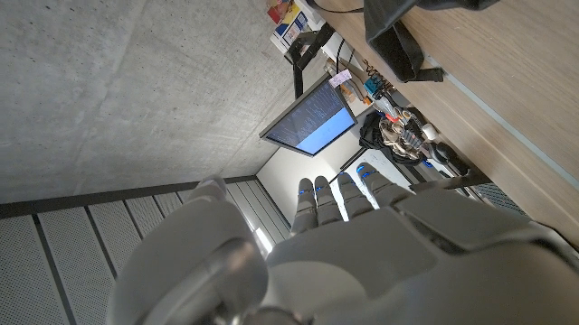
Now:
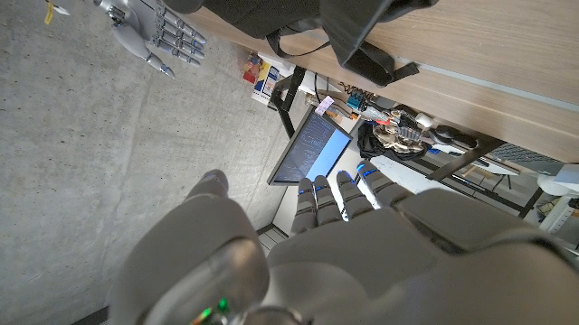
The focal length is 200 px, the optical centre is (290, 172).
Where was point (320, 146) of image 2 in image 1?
[323, 119]
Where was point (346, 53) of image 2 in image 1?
[374, 30]
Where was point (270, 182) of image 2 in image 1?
[262, 136]
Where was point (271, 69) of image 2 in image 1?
[300, 15]
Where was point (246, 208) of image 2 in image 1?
[234, 153]
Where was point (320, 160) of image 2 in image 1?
[319, 132]
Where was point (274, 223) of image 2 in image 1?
[257, 176]
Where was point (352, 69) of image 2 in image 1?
[378, 50]
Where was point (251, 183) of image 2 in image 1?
[245, 130]
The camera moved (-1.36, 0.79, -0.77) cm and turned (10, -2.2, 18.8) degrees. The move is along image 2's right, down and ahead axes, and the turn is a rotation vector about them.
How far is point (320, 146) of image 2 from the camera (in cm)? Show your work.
Match in image 1: (323, 119)
Lens distortion: small
Without the rotation = (323, 119) rotated by (-10, 2.2, -18.8) degrees = (317, 146)
Disparity in x = 317 - 320 = -3 px, too small to triangulate
Depth by eye ≈ 102.9 cm
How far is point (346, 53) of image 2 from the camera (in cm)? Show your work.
Match in image 1: (374, 30)
Lens distortion: small, but non-square pixels can throw off triangulation
Depth by eye ≈ 27.1 cm
